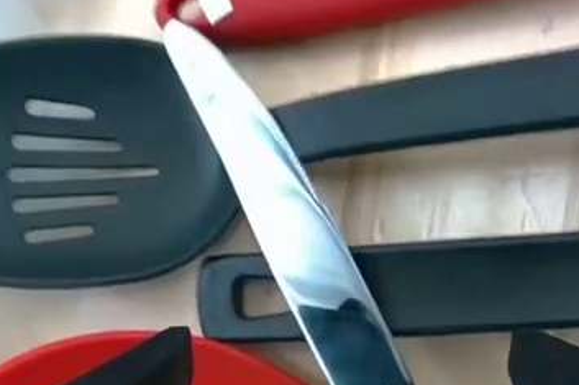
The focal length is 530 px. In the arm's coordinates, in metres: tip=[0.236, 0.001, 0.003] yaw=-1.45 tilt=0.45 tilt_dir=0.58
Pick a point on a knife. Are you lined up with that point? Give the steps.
Knife: at (302, 243)
Going straight down, the gripper lands at: (354, 349)
Offset right in the image ≈ -0.010 m
Offset up in the image ≈ 0.021 m
Image right, in the arm's axes = (cos(yaw), sin(yaw)) = (cos(-1.45), sin(-1.45)) = (0.121, -0.993)
Image up, in the arm's axes = (-sin(yaw), cos(yaw)) = (0.993, 0.121)
Move = offset right · image right + offset up · image up = -0.010 · (0.121, -0.993) + 0.021 · (0.993, 0.121) = (0.020, 0.012) m
Target = tip + move = (0.236, 0.001) + (0.020, 0.012) = (0.256, 0.013) m
Length of the move = √(0.020² + 0.012²) = 0.023 m
Lined up (within 0.02 m)? 0.023 ≥ 0.02, so no
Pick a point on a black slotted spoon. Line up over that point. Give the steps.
Black slotted spoon: at (31, 177)
Going straight down, the gripper lands at: (354, 349)
Offset right in the image ≈ -0.079 m
Offset up in the image ≈ 0.040 m
Image right, in the arm's axes = (cos(yaw), sin(yaw)) = (cos(-1.45), sin(-1.45)) = (0.121, -0.993)
Image up, in the arm's axes = (-sin(yaw), cos(yaw)) = (0.993, 0.121)
Move = offset right · image right + offset up · image up = -0.079 · (0.121, -0.993) + 0.040 · (0.993, 0.121) = (0.030, 0.083) m
Target = tip + move = (0.236, 0.001) + (0.030, 0.083) = (0.266, 0.084) m
Length of the move = √(0.030² + 0.083²) = 0.088 m
Lined up to begin with (within 0.02 m)? 0.088 ≥ 0.02, so no
